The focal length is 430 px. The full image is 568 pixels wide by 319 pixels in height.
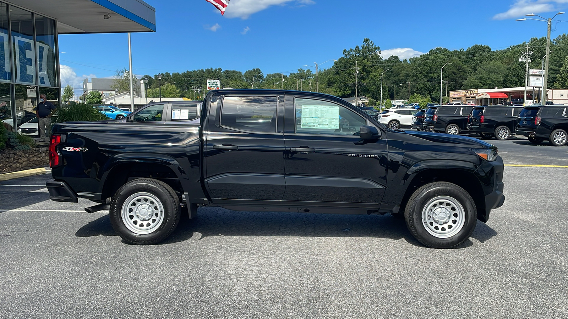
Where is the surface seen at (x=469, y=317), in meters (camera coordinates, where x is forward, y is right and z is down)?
(3.53, 1.53, 1.30)

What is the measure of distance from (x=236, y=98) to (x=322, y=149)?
1.31 metres

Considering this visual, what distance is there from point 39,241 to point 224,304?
10.2ft

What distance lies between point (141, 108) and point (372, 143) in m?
9.82

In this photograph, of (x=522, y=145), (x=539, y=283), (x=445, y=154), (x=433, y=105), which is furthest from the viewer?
(x=433, y=105)

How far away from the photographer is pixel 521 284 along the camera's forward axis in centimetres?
414

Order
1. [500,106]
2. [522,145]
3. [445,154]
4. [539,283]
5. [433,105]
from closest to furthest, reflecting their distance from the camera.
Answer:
[539,283]
[445,154]
[522,145]
[500,106]
[433,105]

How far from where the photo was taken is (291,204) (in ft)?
17.4

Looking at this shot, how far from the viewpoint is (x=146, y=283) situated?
415 centimetres

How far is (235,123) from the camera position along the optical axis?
5.38m

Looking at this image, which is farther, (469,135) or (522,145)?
(469,135)

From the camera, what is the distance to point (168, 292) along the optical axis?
3.96 m

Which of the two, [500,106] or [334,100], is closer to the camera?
[334,100]

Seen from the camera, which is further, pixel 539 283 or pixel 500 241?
pixel 500 241

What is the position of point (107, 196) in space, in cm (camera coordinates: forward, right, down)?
(557, -229, 48)

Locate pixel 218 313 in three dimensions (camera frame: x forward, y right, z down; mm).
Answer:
(3566, -548, 1280)

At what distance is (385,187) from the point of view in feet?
17.1

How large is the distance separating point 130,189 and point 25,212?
9.56ft

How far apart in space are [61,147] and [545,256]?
5929 millimetres

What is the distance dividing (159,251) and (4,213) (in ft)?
11.5

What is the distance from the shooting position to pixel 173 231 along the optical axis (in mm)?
5762

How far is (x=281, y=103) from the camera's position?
5.41 m

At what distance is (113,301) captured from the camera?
376cm
